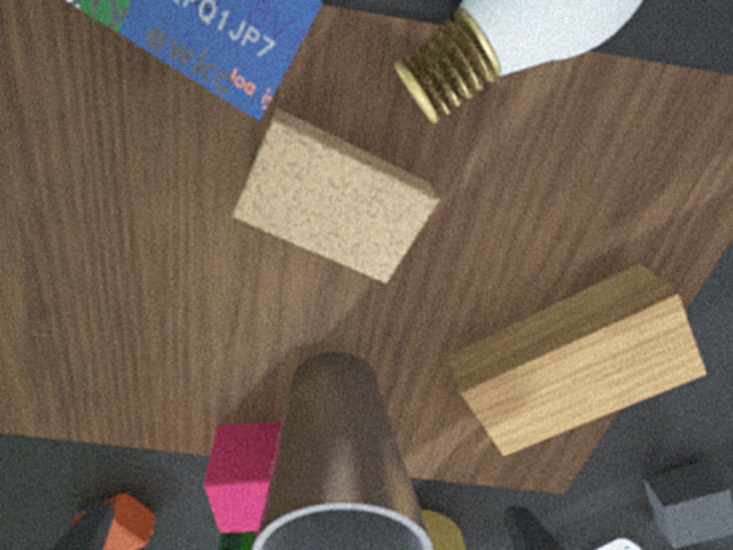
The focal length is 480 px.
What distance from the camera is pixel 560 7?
5.85 inches

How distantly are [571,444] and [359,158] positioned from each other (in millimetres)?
228

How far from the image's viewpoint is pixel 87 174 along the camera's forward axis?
0.20 m

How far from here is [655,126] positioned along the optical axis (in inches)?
8.48

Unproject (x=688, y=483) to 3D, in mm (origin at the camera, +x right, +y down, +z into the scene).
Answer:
(195, 129, 317)

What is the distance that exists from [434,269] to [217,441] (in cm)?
15.5

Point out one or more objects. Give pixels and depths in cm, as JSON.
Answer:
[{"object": "box", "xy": [333, 198], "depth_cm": 19.1}, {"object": "block", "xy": [240, 473], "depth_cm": 24.4}, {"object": "charger", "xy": [126, 526], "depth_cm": 28.5}, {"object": "bulb", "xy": [537, 0], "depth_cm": 14.9}, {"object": "cup", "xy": [335, 472], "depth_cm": 17.8}]

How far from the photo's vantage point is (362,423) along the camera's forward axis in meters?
0.21

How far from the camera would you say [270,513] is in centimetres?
17.3

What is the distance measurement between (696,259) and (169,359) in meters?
0.27

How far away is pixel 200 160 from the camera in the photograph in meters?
0.20

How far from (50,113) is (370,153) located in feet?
0.44

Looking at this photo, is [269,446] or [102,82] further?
[269,446]

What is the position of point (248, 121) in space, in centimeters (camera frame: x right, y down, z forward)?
(-5.0, -6.3, 19.6)

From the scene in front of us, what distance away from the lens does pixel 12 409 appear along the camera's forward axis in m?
0.26

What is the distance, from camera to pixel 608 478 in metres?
0.33
